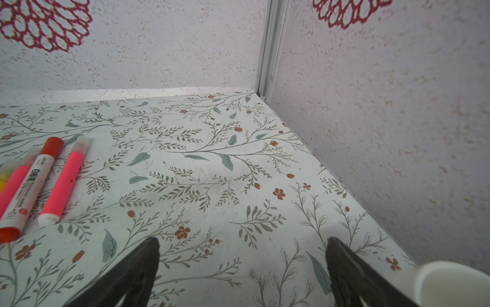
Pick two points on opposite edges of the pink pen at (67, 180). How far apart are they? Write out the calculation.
True span ≈ 13.5 cm
Opposite edges: (45, 226), (88, 138)
Span in the image = √((88 - 45)² + (226 - 138)²) = 98 px
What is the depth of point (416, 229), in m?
0.23
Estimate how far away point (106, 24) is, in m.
0.34
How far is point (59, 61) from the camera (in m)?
0.34
